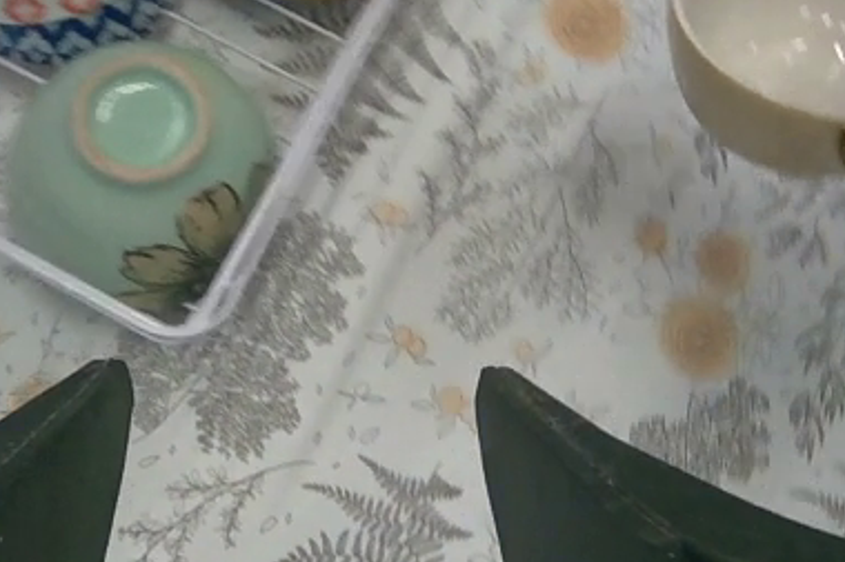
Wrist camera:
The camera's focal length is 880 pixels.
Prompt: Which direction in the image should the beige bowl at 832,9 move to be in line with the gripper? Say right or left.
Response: left

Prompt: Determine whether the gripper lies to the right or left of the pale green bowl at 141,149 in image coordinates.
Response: right

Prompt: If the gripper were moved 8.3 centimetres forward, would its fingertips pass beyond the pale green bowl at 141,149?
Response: No

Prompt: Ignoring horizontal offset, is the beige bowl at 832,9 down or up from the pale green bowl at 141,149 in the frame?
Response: up

